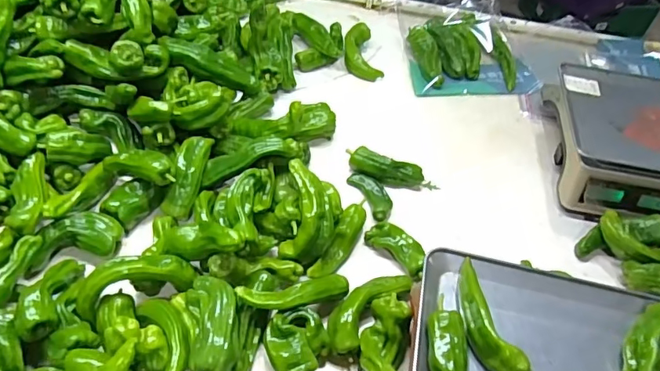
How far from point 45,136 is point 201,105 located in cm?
23.9

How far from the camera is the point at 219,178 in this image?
764 mm

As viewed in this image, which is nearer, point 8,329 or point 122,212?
point 8,329

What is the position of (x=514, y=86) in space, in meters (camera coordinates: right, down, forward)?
(0.443, -0.238, 1.189)

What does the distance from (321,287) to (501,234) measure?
0.366m

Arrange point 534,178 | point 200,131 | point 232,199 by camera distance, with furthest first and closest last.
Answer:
point 534,178 → point 200,131 → point 232,199

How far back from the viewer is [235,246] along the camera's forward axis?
2.006 ft

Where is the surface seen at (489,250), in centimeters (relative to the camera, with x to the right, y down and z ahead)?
(26.1, 10.7, 81.0)

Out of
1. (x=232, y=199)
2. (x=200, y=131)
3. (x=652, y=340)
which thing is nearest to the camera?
(x=652, y=340)

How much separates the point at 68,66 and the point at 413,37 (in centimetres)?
79.6

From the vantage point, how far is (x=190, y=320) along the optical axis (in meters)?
0.612

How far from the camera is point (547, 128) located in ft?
3.470

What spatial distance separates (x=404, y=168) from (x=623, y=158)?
36.0cm

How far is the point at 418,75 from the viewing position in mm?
1159

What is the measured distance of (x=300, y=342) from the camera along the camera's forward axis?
1.919 feet

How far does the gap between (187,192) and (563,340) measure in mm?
541

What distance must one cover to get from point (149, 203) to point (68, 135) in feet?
0.563

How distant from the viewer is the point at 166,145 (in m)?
0.803

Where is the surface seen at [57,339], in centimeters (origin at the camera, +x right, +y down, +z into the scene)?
(-30.8, 17.4, 56.1)

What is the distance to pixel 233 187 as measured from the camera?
0.720 meters

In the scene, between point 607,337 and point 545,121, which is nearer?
point 607,337

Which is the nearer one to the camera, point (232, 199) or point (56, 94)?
point (232, 199)

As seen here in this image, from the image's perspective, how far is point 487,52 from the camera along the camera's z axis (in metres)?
1.252
